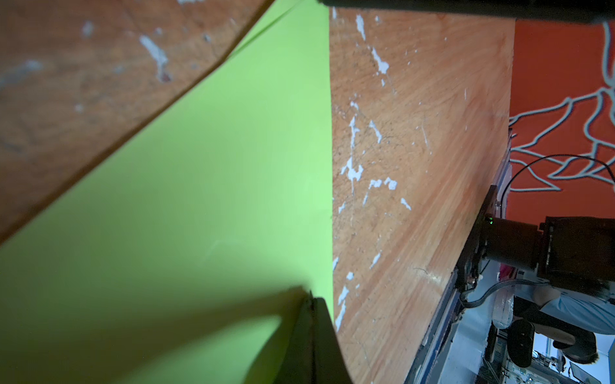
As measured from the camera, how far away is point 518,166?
1.762 ft

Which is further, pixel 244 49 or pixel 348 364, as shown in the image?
pixel 348 364

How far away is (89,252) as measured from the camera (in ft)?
0.157

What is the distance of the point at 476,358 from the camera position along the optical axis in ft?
1.721

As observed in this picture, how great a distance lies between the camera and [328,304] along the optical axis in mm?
108

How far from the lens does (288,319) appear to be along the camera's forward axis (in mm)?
90

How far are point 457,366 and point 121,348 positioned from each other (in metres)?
0.476

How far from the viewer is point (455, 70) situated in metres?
0.191

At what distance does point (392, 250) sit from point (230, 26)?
0.145m

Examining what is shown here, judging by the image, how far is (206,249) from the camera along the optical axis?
64 mm

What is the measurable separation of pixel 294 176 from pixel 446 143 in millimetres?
179

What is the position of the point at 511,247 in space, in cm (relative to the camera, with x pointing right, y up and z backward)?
(29.7, -7.5, -31.4)

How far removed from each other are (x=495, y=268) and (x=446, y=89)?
348mm

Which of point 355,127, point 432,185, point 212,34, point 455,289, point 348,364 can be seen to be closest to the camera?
point 212,34

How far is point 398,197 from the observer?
145 mm

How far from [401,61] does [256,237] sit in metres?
0.125

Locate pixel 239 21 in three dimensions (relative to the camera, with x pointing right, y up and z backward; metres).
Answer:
(-0.020, 0.047, -0.063)

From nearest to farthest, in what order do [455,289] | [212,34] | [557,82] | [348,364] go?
[212,34] → [348,364] → [455,289] → [557,82]

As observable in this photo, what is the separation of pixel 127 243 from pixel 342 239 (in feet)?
0.276

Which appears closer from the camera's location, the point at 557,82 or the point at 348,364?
the point at 348,364

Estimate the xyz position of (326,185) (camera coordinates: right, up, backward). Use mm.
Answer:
(8, 3, -96)

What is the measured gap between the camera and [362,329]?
13.4cm

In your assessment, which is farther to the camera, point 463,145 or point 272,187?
point 463,145
